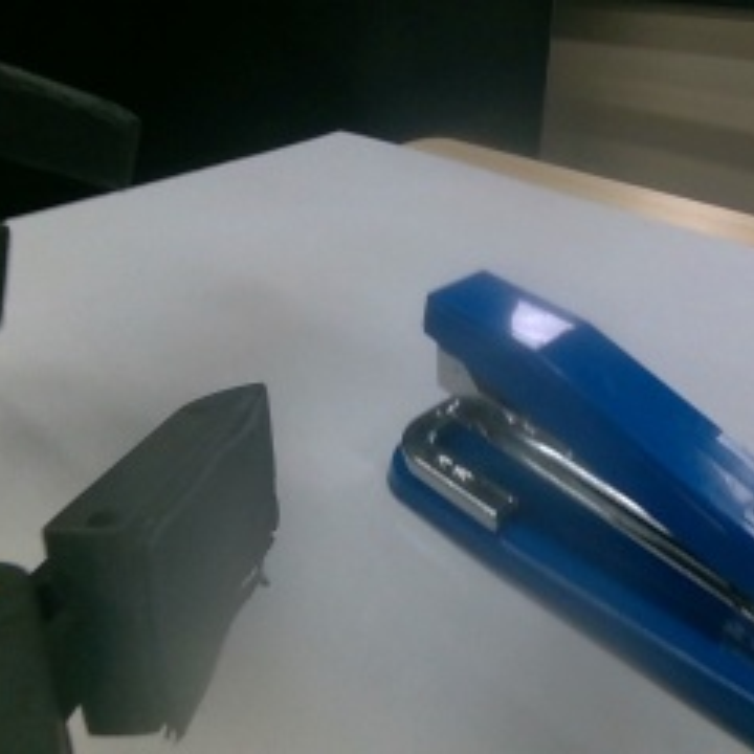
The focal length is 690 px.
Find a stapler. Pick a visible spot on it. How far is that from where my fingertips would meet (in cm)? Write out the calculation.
Where the fingertips would meet: pixel (533, 415), depth ≈ 11.2 cm
Stapler: pixel (567, 466), depth ≈ 17.6 cm
Forward = object depth − fingertip depth = 17.6 − 11.2 = 6.4 cm
Right of the fingertips ≈ 1.4 cm
Down from the fingertips ≈ 1.7 cm
Total distance = √(forward² + right² + down²) = √(6.4² + 1.4² + 1.7²) = 6.8 cm
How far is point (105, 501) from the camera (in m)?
0.06
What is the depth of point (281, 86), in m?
0.85
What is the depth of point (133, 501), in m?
0.06
